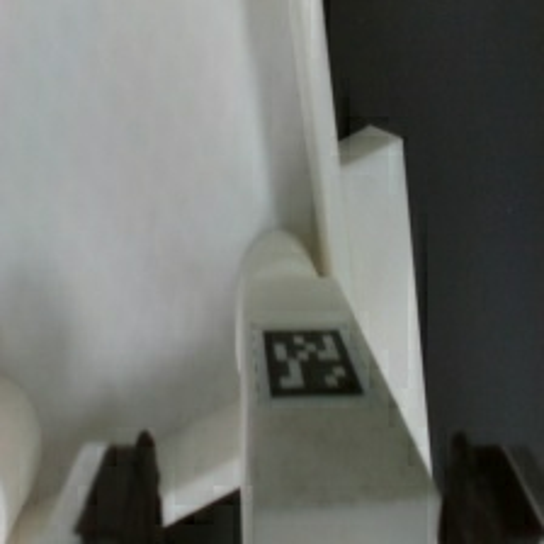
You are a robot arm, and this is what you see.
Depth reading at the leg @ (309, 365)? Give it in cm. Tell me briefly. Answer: Close to 8.9 centimeters.
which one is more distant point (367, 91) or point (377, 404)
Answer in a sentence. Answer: Point (367, 91) is further away.
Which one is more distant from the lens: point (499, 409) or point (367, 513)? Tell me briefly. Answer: Looks like point (499, 409).
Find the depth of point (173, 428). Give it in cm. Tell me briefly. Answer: Approximately 16.0 centimeters.
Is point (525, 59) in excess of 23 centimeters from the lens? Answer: Nope.
